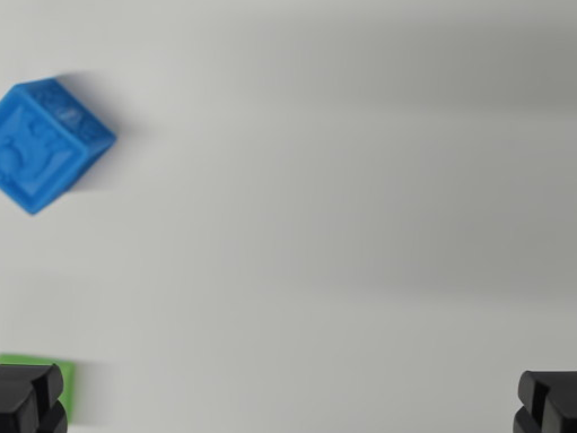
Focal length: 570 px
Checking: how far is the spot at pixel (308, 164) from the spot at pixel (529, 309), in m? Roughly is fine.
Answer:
0.19 m.
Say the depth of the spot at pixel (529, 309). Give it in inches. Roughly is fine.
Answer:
16 in.
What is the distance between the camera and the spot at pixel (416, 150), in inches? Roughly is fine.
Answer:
15 in.
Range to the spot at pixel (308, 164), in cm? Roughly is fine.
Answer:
39 cm.
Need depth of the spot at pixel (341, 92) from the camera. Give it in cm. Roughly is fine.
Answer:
37 cm.
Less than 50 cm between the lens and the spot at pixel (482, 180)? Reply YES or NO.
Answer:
YES.
